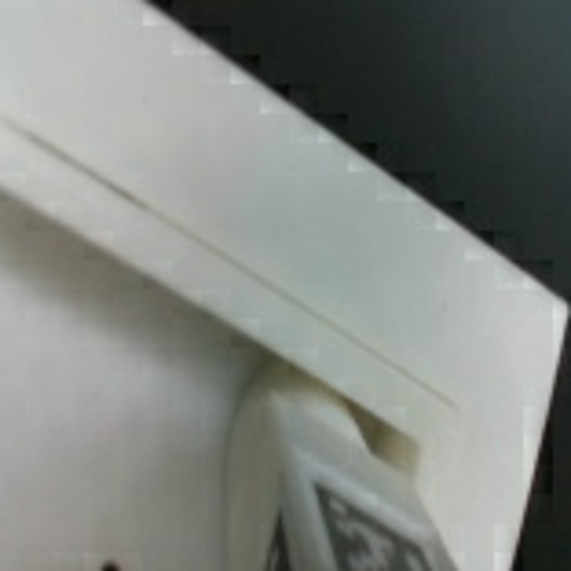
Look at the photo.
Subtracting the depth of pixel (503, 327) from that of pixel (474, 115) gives 1.0 inches.
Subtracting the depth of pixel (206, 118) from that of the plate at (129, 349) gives 1.1 inches.
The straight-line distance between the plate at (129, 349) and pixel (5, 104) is 1.7 inches.
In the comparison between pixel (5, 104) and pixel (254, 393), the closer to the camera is pixel (5, 104).
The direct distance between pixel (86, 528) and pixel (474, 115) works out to 4.4 inches.
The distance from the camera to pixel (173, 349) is 5.5 inches.
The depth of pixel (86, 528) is 5.6 inches.
